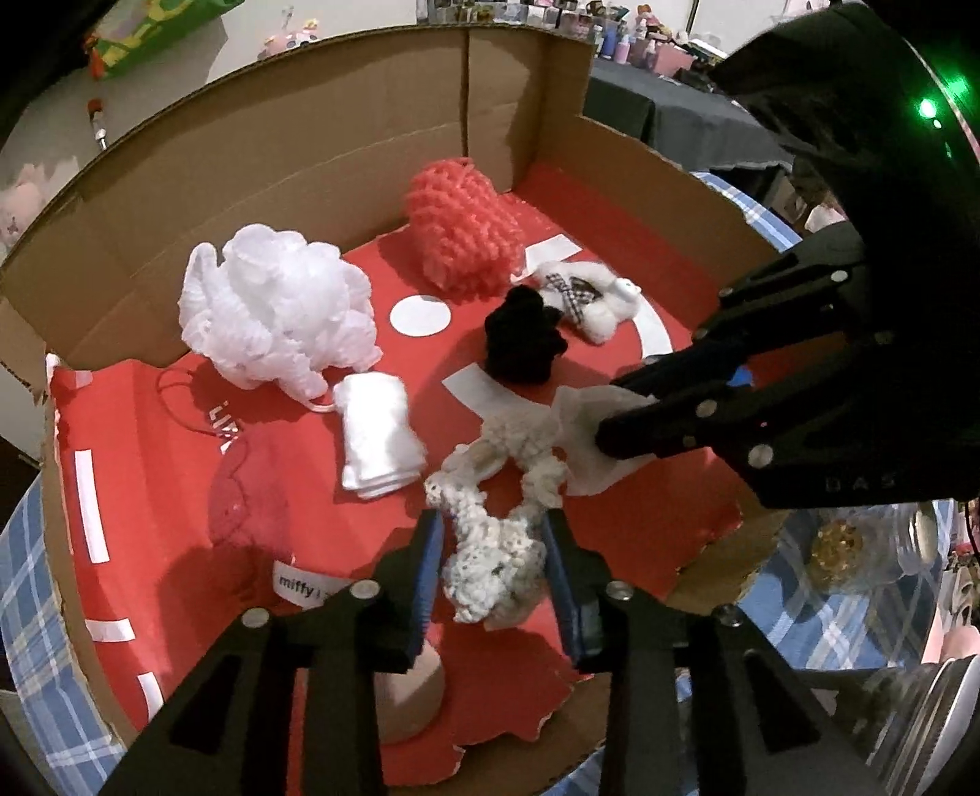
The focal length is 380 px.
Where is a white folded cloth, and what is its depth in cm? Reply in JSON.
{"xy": [378, 435], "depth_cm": 13.7}
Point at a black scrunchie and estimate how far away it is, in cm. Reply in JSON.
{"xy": [522, 335], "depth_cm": 15.8}
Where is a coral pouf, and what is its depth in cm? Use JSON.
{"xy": [465, 227], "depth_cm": 16.7}
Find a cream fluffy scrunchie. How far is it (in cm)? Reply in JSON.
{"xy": [497, 550], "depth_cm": 11.4}
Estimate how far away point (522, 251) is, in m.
0.185
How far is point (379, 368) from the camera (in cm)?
17.3
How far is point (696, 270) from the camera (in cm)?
19.3
